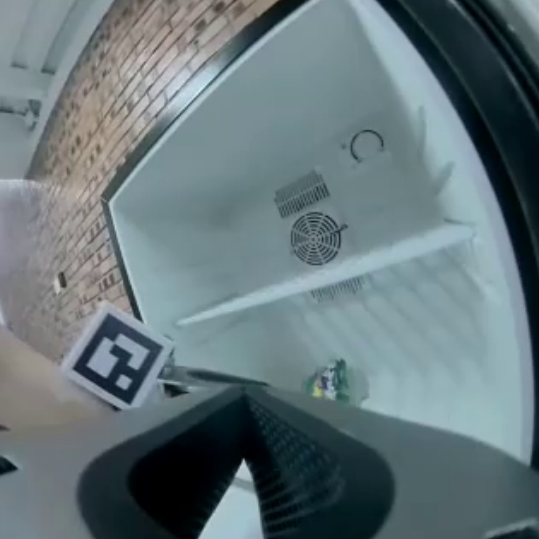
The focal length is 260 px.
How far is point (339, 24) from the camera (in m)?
0.161
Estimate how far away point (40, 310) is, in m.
1.948
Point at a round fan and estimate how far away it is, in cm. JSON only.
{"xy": [317, 233], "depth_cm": 38.1}
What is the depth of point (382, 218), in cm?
32.5
